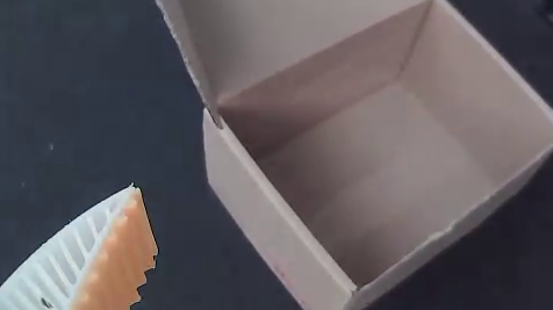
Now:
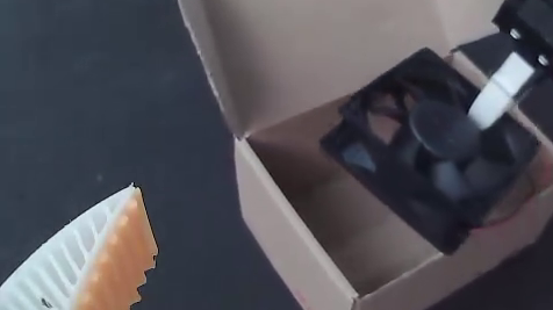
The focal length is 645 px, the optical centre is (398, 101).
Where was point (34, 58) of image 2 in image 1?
out of view
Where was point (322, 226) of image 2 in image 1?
[295, 188]
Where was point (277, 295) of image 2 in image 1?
[253, 270]
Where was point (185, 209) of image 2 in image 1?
[146, 177]
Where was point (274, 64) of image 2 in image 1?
[245, 21]
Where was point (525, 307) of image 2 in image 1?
[511, 267]
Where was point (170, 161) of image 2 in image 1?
[125, 123]
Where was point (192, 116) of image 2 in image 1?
[145, 68]
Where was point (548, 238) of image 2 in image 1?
[530, 191]
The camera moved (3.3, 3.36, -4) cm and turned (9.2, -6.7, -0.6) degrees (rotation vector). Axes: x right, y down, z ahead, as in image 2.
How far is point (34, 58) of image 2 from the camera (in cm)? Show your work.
In image 1: out of view, so can't triangulate
Depth ≈ 50.3 cm
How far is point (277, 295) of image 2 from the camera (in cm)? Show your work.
In image 1: (253, 270)
Lens distortion: too large to triangulate
Depth ≈ 40.0 cm
